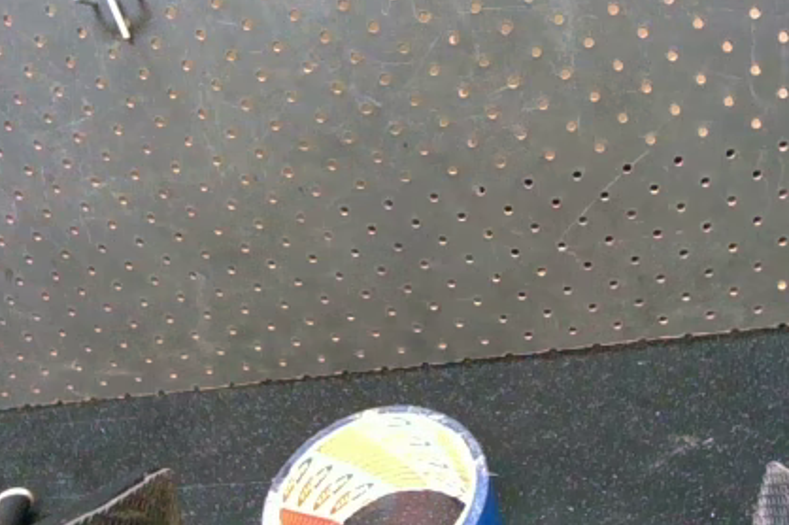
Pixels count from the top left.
Operator here: in the gripper camera, should I jog up or down to aim at the tape roll?
Down from the camera's view.

What's the sideways correction so the jaws line up with the tape roll? Roughly is fine.
Probably 4 centimeters to the left.

What side-to-side motion aligns the claw with the grey perforated pegboard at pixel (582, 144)? Roughly is fine.
Roughly 5 centimeters to the right for the grey perforated pegboard.

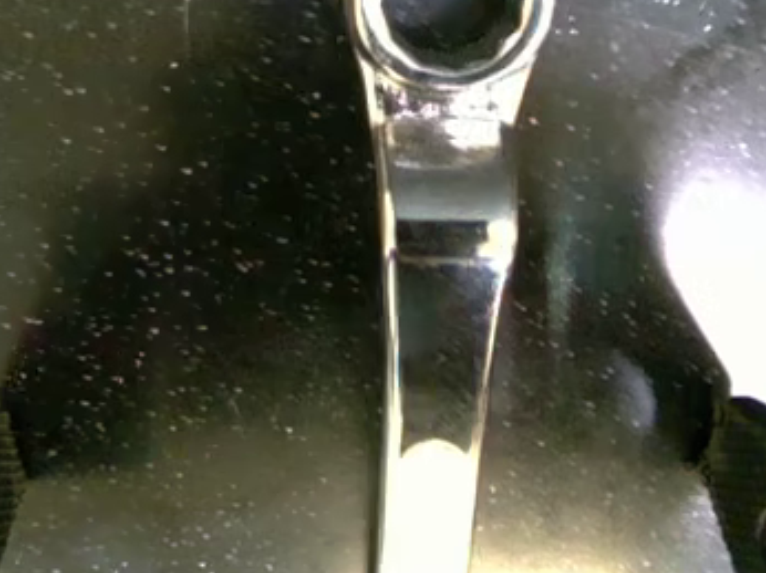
Operator here: in the gripper camera, should I jog up or down to aim at the shiny metal wrench?
Up from the camera's view.

What's the sideways correction so the jaws line up with the shiny metal wrench? Roughly is fine.
Probably 1 centimeter to the right.

